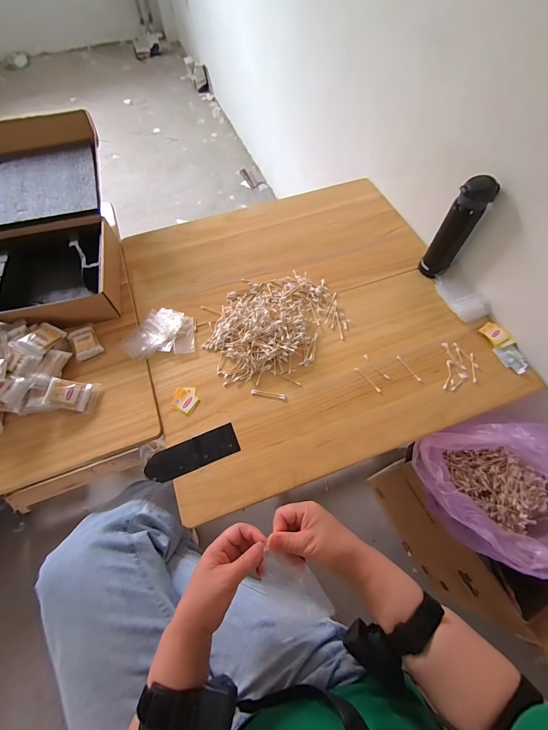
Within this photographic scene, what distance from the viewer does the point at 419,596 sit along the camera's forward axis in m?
0.321

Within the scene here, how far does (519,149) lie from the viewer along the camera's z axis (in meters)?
0.575

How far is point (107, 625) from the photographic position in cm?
34.5

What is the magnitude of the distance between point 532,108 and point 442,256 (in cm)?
26.5

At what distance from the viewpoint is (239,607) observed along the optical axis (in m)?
0.409

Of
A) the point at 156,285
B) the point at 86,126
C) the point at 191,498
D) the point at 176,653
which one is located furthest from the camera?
the point at 86,126

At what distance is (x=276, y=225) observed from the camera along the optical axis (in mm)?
868

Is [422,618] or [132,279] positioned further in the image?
[132,279]

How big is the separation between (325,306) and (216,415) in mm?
367

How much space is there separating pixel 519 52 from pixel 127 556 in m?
1.041

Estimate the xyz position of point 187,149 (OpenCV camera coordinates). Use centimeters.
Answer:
(-62.5, -153.8, 219.2)

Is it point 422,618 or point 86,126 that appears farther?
point 86,126

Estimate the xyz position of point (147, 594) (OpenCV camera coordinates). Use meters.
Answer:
(-0.177, 0.322, 0.381)

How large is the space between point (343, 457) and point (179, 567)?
0.348m

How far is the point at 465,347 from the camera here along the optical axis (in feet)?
2.220

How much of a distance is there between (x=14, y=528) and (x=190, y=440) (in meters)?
0.903

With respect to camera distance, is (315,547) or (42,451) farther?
(42,451)

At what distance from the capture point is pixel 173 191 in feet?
6.301

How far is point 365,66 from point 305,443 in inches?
44.18

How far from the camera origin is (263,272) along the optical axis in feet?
2.580

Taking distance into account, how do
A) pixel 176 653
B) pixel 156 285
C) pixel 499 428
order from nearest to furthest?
1. pixel 176 653
2. pixel 499 428
3. pixel 156 285

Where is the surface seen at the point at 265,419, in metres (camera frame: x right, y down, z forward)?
(-0.019, 0.113, 0.582)

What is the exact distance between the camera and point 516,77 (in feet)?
1.828
